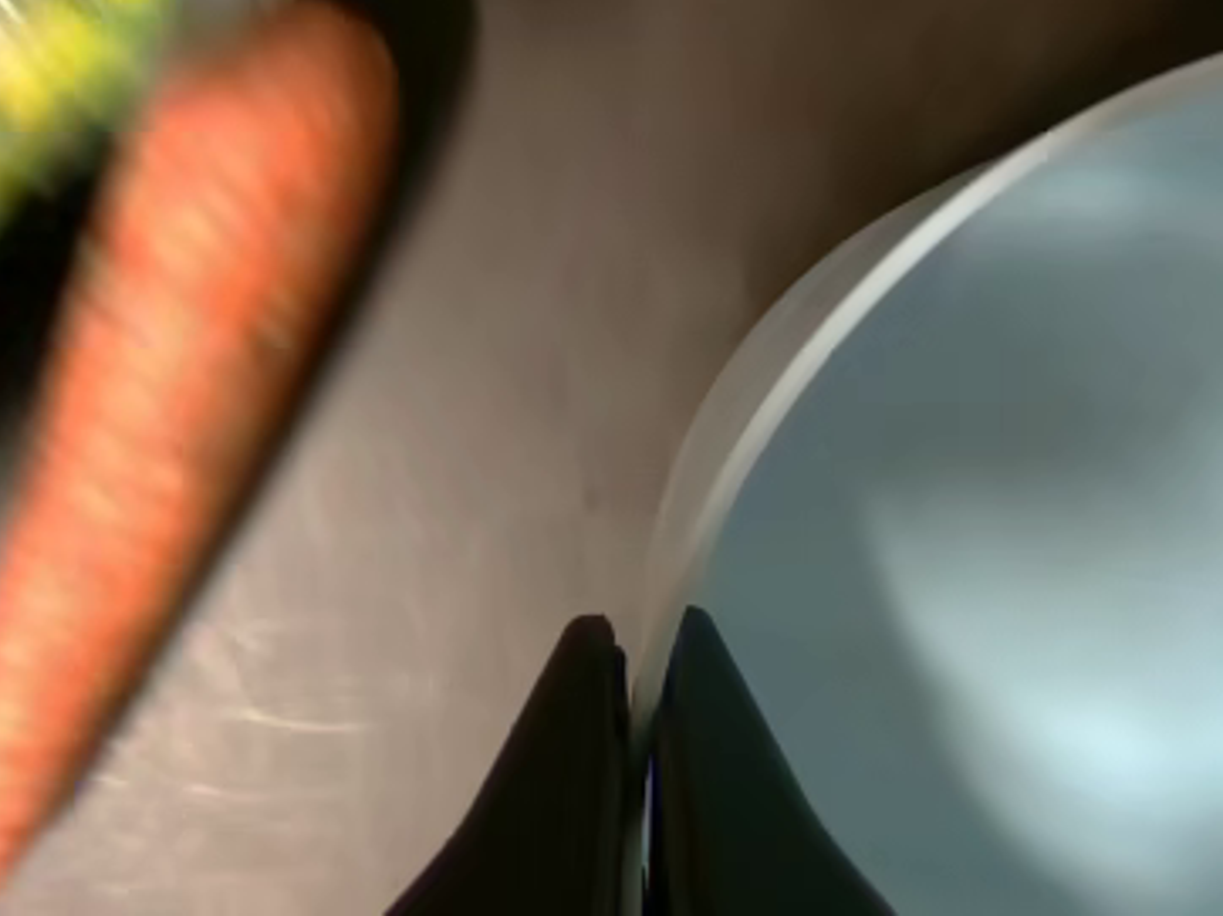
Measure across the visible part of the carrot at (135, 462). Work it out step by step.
True span ≈ 2.5 cm
Edges: (40, 420), (235, 507)
Span in pixels = √((235 − 40)² + (507 − 420)²) = 214 px
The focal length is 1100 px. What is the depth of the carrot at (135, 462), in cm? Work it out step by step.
Distance = focal length × true span ÷ span in pixels = 1100 × 2.5 ÷ 214 = 12.9 cm
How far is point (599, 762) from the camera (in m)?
0.067
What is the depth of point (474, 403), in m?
0.151
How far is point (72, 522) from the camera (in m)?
0.130
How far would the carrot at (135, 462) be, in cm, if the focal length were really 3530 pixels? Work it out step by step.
Distance = focal length × true span ÷ span in pixels = 3530 × 2.5 ÷ 214 = 41.2 cm
